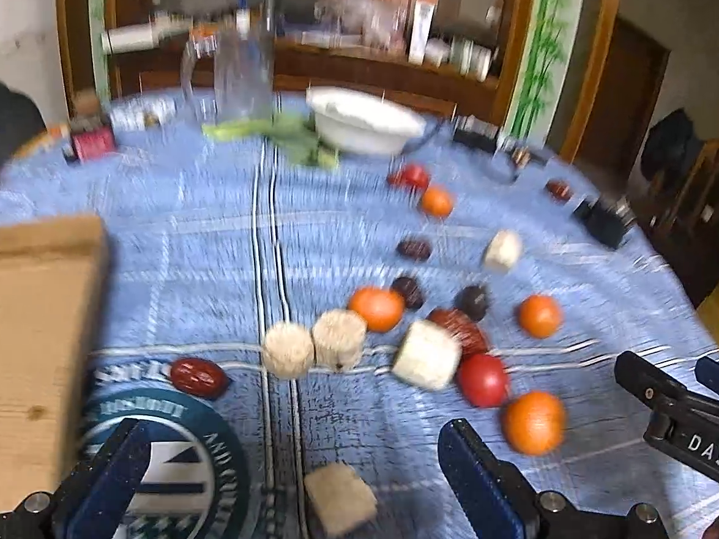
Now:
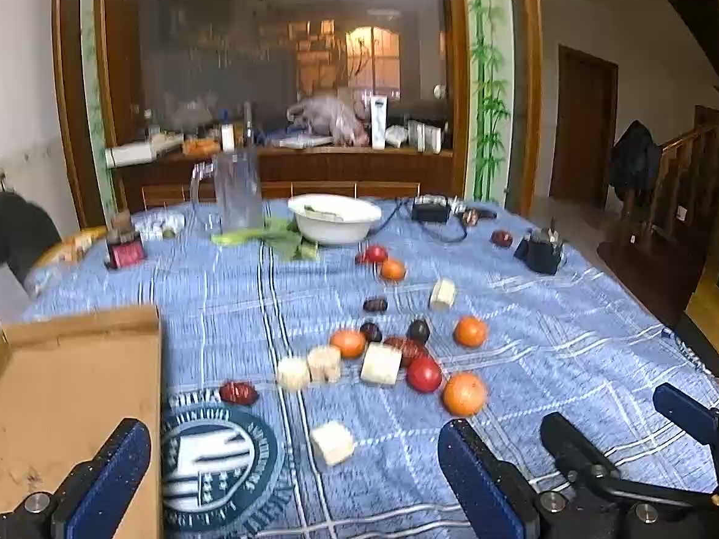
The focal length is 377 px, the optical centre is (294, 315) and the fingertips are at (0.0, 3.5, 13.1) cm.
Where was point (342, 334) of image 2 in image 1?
[370, 295]
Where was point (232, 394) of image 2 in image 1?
[189, 379]
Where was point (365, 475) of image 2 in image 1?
out of view
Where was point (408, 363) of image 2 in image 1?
[461, 357]
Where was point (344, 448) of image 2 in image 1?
[361, 514]
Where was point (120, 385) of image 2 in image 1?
[36, 337]
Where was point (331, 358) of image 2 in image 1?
[352, 336]
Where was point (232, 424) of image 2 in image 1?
[184, 430]
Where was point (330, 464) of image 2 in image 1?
[331, 534]
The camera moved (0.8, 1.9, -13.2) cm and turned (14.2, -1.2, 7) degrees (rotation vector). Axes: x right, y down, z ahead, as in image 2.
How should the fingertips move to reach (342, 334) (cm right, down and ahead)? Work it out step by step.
Match in image 1: (370, 295)
Lens distortion: small
Corrected for the turn = (370, 295) rotated by (-14.2, 1.2, -7) degrees = (382, 379)
Disparity in y = 379 − 334 = 45 px
Pixels from centre = 379 − 315 = 64 px
Depth = (focal length × move down − pixels from centre × move ahead) ÷ disparity = (377 × 1.9 − 64 × (-13.2)) ÷ 45 = (716.3 − (-844.8)) ÷ 45 = 1561.1 ÷ 45 = 34.7 cm
Right of the camera = (x − centre x) × depth ÷ focal length = (342 − 294) × 34.7 ÷ 377 = 4.4 cm
Down from the camera = (y − centre y) × depth ÷ focal length = (334 − 315) × 34.7 ÷ 377 = 1.7 cm
Offset = (right, down, depth) − fingertips = (4.4, 1.7, 34.7) − (0.0, 3.5, 13.1) = (4.4, -1.8, 21.6) cm
If I closed now, would that point be between the fingertips? no
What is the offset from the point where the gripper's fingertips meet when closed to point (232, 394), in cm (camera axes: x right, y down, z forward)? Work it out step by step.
Match in image 1: (189, 379)
Lens distortion: small
Corrected for the turn = (189, 379) rotated by (-14.2, 1.2, -7) degrees = (204, 494)
Disparity in y = 494 − 394 = 100 px
Pixels from centre = 494 − 315 = 179 px
Depth = (focal length × move down − pixels from centre × move ahead) ÷ disparity = (377 × 1.9 − 179 × (-13.2)) ÷ 100 = (716.3 − (-2362.8)) ÷ 100 = 3079.1 ÷ 100 = 30.8 cm
Right of the camera ≈ -5.2 cm
Down from the camera ≈ 6.6 cm
Offset = (right, down, depth) − fingertips = (-5.2, 6.6, 30.8) − (0.0, 3.5, 13.1) = (-5.2, 3.1, 17.7) cm
If I closed now, would that point be between the fingertips? no
